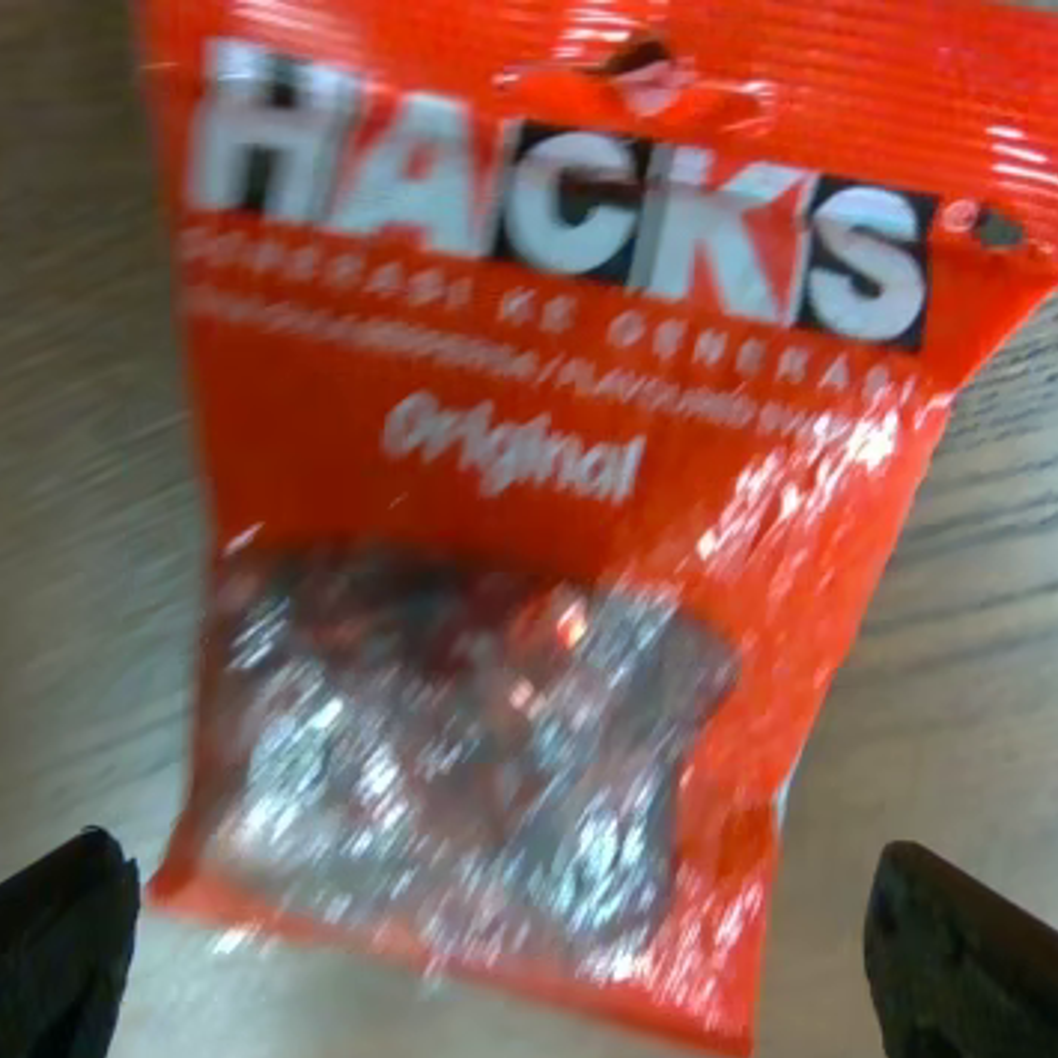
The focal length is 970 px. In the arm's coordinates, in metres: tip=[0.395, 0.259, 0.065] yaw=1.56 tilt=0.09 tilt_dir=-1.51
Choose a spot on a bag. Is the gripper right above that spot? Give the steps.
Bag: pixel (618, 251)
Going straight down, the gripper lands at: (535, 562)
Offset right in the image ≈ 0.009 m
Offset up in the image ≈ 0.055 m
Image right, in the arm's axes = (cos(yaw), sin(yaw)) = (cos(1.56), sin(1.56)) = (0.011, 1.000)
Image up, in the arm's axes = (-sin(yaw), cos(yaw)) = (-1.000, 0.011)
Move = offset right × image right + offset up × image up = 0.009 × (0.011, 1.000) + 0.055 × (-1.000, 0.011) = (-0.055, 0.010) m
Target = tip + move = (0.395, 0.259) + (-0.055, 0.010) = (0.340, 0.269) m
Distance to move = √((-0.055)² + 0.010²) = 0.056 m
Lined up (within 0.02 m)? 0.056 ≥ 0.02, so no
